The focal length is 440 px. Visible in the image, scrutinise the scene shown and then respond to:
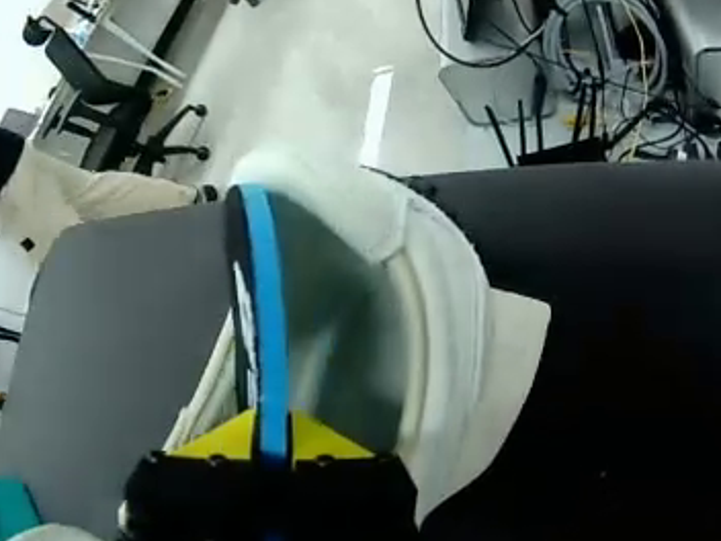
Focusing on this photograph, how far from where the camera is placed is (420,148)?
121.8 cm

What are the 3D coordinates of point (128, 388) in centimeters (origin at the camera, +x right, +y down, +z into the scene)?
(-19.1, 10.2, 31.6)

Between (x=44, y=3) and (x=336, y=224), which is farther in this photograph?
(x=44, y=3)

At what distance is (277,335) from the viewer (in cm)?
9.7

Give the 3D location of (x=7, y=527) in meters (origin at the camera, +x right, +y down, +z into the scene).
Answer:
(-0.363, 0.295, 0.288)

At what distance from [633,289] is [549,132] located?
0.837 m

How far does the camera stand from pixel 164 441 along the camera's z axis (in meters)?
0.266

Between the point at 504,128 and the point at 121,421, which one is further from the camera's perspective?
the point at 504,128

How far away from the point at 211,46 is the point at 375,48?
5.074 feet

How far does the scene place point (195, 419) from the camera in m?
0.130

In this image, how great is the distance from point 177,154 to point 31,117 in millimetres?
1147

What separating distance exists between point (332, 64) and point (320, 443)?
176.3 centimetres

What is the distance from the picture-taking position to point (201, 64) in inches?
95.57

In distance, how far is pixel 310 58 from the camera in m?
1.732

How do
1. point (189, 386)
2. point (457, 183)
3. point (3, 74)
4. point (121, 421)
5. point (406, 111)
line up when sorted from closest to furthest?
point (457, 183)
point (189, 386)
point (121, 421)
point (406, 111)
point (3, 74)

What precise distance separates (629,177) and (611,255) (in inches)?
1.45

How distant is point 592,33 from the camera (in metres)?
0.647

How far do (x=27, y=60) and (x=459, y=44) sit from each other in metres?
2.957

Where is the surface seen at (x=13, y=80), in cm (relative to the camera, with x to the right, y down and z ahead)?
(-228.8, -132.8, 201.9)

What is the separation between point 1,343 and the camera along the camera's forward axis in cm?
212.8

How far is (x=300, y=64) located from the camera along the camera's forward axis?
176.1 centimetres

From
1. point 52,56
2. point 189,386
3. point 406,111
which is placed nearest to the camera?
point 189,386

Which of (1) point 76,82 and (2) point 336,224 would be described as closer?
(2) point 336,224
